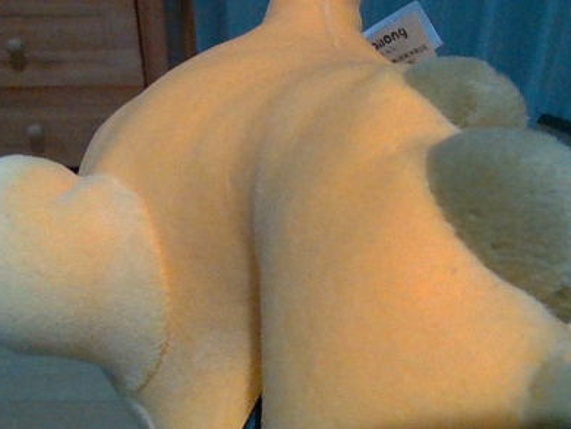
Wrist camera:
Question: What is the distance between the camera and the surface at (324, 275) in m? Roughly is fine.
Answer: 0.07

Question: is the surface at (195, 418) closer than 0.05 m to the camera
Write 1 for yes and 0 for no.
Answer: 0

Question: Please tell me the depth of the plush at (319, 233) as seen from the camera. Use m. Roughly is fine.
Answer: 0.07

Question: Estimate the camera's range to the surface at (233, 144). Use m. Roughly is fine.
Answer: 0.11

